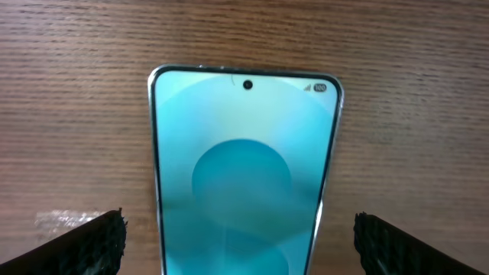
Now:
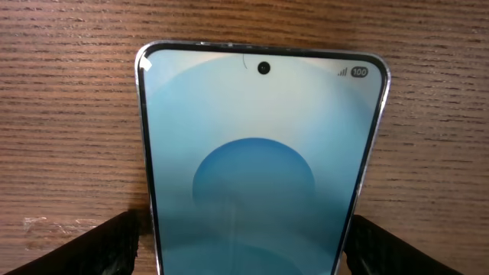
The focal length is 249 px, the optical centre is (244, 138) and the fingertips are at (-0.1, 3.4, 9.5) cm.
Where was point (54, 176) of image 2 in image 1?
[66, 174]
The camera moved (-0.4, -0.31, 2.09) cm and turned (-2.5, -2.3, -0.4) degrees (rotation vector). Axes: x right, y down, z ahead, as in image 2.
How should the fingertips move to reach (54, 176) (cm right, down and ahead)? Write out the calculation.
Match in image 1: (66, 174)
Lens distortion: small
Corrected for the turn = (66, 174) rotated by (2.5, 2.3, 0.4) degrees = (81, 161)
Disparity in x = 81 - 54 = 27 px
Pixels from centre = 81 - 244 = -163 px
Depth = (focal length * move right - pixels from centre * move ahead) / disparity = (249 * (-0.4) - (-163) * 2.09) / 27 = (-99.6 - (-340.67)) / 27 = 241.07 / 27 = 8.9 cm
Right of the camera = (x - centre x) * depth / focal length = (54 - 244) * 8.9 / 249 = -6.8 cm
Down from the camera = (y - centre y) * depth / focal length = (176 - 138) * 8.9 / 249 = 1.4 cm
Offset = (right, down, depth) - fingertips = (-6.8, 1.4, 8.9) - (-0.1, 3.4, 9.5) = (-6.7, -2.0, -0.6) cm
If I closed now, would that point be between the fingertips? no
